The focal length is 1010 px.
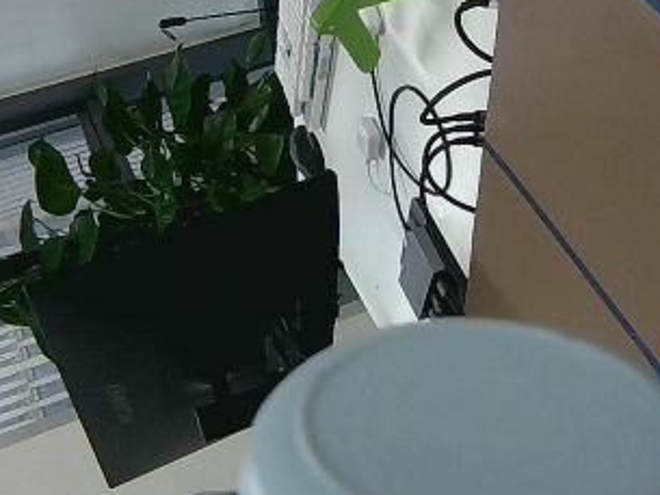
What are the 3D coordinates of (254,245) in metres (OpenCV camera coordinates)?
(-0.076, -0.003, 1.024)

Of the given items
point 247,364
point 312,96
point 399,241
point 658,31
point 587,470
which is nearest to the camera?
point 587,470

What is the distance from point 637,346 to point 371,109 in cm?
65.0

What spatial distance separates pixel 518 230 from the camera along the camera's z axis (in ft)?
2.600

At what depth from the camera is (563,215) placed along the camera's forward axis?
0.712 metres

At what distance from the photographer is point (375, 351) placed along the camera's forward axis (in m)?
0.134

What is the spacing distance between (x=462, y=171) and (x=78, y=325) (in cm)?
40.4

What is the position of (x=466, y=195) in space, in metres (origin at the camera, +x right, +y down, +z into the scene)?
(0.135, -0.052, 0.993)

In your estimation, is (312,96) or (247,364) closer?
(247,364)

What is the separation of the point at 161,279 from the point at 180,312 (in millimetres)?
64

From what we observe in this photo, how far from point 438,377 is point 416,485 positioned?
0.020m

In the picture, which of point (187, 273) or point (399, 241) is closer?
point (187, 273)

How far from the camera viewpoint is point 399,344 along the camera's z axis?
0.135m

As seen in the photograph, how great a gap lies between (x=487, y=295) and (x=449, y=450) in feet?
2.635

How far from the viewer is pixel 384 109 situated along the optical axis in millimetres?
1216

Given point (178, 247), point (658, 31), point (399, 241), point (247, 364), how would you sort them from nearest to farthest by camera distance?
1. point (658, 31)
2. point (178, 247)
3. point (247, 364)
4. point (399, 241)

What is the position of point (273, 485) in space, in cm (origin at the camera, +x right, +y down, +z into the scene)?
(-0.6, 2.6, 11.5)

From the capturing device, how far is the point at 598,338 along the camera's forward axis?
2.383ft

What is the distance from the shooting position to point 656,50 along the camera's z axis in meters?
0.540

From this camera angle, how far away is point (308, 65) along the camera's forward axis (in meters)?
1.376

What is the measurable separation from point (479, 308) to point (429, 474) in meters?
0.835

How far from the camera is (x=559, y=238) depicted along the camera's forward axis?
733 millimetres

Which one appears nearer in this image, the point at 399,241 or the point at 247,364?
the point at 247,364
